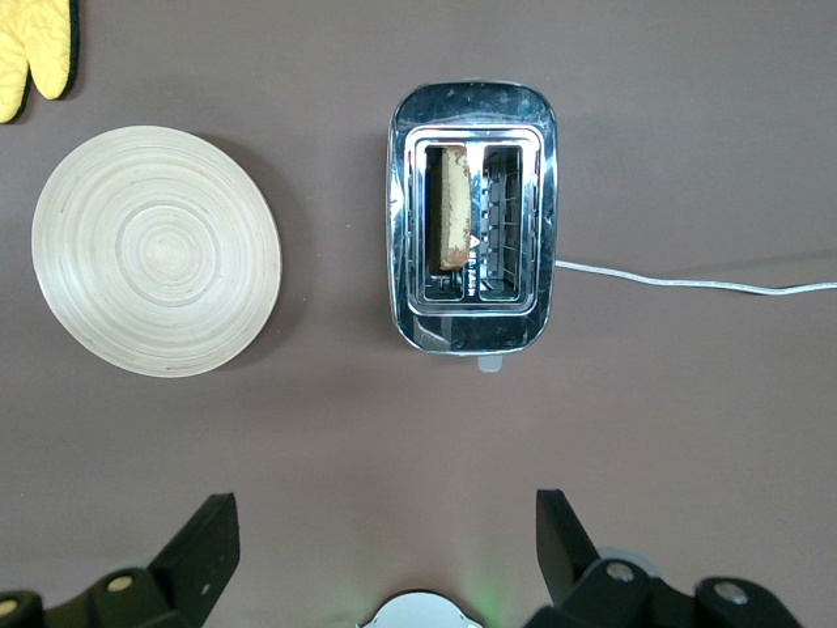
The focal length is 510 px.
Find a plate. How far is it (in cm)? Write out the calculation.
Location: (158, 254)
Endpoints: (64, 158), (249, 343)
Size in pixels = √((249 - 64)² + (343 - 158)²) = 262 px
Actual size ≈ 30.2 cm
Depth = focal length × actual size / size in pixels = 510 × 30.2 / 262 = 58.8 cm
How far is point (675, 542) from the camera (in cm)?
71.6
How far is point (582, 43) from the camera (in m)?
0.594
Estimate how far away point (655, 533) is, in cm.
71.3
